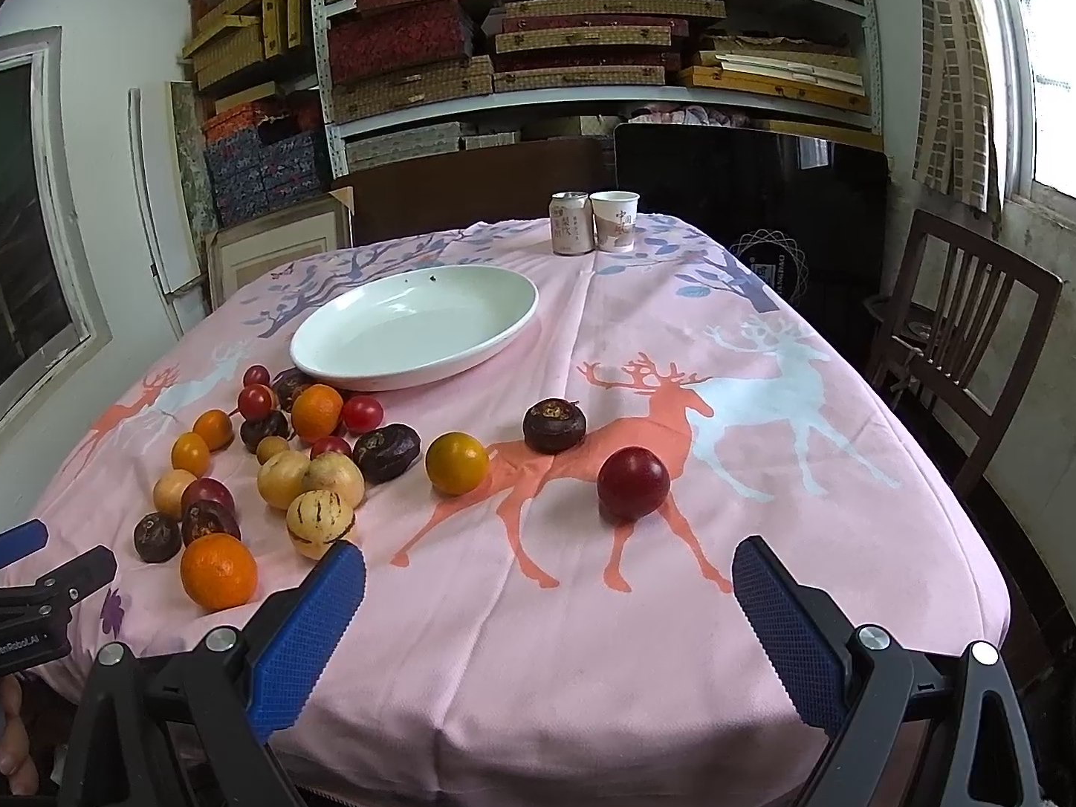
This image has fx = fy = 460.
- Please tell me whether the paper cup at pixel 614,221 or the empty white plate at pixel 415,324 is farther from the camera. Use a full sentence.
- Between the empty white plate at pixel 415,324 and the paper cup at pixel 614,221, the one that lies farther from the camera is the paper cup.
- In the real world, how wide is the dark fruit at pixel 554,426? Round it. Use a full sentence.
- A grasp on the dark fruit at pixel 554,426 requires a jaw opening of about 4 centimeters.
- How wide does the yellow-orange fruit at pixel 458,463 measure? Round it. Use a full sentence.
- A gripper closing on the yellow-orange fruit at pixel 458,463 needs an opening of about 4 centimeters.
- Between the red fruit at pixel 632,484 and the drink can at pixel 569,224, what's closest to the camera? Use a full sentence.
- Between the drink can at pixel 569,224 and the red fruit at pixel 632,484, the nearer to the camera turns out to be the red fruit.
